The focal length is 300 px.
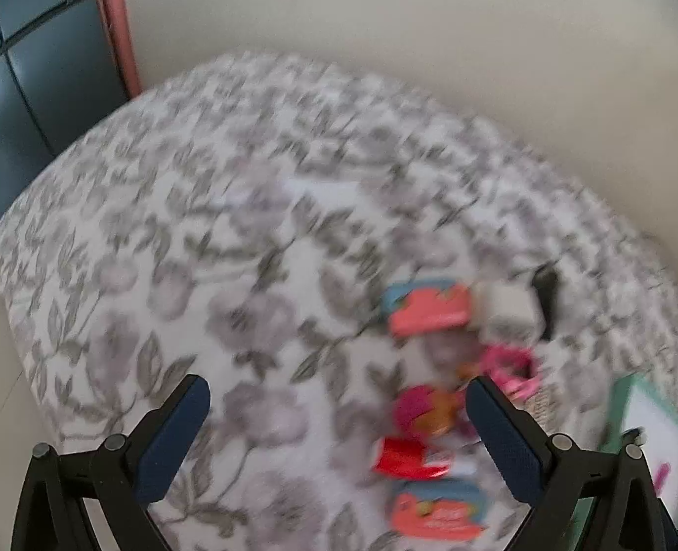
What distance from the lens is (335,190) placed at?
306 millimetres

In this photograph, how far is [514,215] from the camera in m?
0.30

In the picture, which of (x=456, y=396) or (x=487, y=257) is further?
(x=487, y=257)

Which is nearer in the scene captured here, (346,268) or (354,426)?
(354,426)

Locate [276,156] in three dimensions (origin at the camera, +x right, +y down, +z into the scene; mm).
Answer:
(-74, -143, 340)

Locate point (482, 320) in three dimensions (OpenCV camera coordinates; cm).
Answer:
(10.4, 3.2, 20.3)

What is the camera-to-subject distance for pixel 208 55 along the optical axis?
27.58 inches

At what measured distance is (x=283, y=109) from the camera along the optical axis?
40.2 cm

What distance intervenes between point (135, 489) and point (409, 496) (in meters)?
0.17

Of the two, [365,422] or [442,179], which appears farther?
[442,179]

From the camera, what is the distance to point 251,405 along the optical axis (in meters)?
0.20

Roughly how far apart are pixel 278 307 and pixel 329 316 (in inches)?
1.63

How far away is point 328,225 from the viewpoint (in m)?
0.28

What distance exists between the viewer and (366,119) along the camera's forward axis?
1.275 feet

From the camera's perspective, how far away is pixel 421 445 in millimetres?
173

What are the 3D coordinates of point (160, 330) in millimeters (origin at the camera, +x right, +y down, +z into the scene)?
(-153, 45, 225)

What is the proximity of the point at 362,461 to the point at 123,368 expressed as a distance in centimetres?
21.0

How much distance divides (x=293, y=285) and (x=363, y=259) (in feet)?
0.21

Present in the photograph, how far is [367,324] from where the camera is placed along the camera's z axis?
23.6cm

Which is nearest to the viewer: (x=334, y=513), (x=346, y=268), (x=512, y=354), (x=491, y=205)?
(x=334, y=513)

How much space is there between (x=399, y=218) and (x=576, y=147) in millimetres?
383

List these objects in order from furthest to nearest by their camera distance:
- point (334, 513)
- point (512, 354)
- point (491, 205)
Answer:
point (491, 205), point (512, 354), point (334, 513)

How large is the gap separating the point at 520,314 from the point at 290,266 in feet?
0.61
